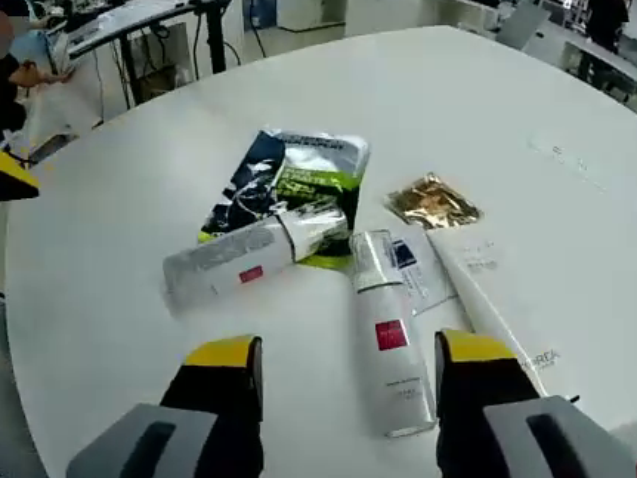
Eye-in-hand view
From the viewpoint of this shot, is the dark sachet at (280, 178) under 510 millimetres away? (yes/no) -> yes
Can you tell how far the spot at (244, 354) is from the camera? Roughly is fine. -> approximately 97 millimetres
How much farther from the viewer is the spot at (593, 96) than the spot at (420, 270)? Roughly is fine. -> approximately 272 millimetres
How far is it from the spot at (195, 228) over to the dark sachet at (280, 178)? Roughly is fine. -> approximately 85 millimetres
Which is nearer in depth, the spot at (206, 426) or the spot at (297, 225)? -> the spot at (206, 426)
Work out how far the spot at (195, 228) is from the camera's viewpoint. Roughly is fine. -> approximately 239 millimetres
